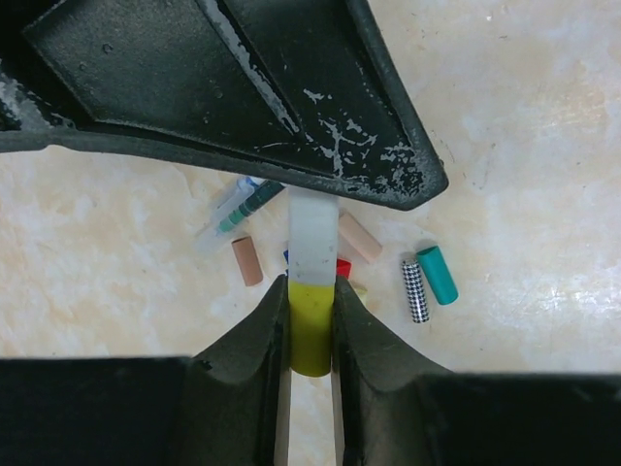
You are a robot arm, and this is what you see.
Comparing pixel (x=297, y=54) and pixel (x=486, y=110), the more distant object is pixel (x=486, y=110).
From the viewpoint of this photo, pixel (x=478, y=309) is twenty-three centimetres away.
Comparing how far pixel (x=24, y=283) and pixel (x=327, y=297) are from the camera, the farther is pixel (x=24, y=283).
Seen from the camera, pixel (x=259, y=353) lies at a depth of eight centimetres.
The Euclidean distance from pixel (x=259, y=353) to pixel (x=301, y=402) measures twenty-three centimetres.
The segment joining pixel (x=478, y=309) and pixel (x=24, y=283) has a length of thirty-eight centimetres.
